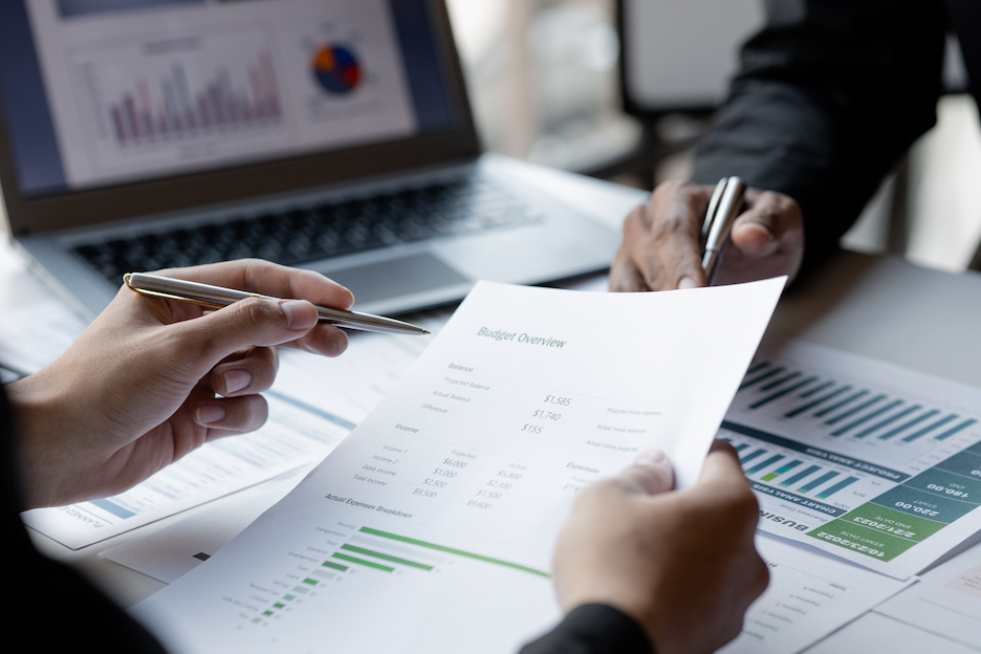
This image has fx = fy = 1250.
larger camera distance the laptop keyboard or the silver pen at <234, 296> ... The laptop keyboard
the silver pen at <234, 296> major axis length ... 127 millimetres
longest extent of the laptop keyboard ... 275 millimetres
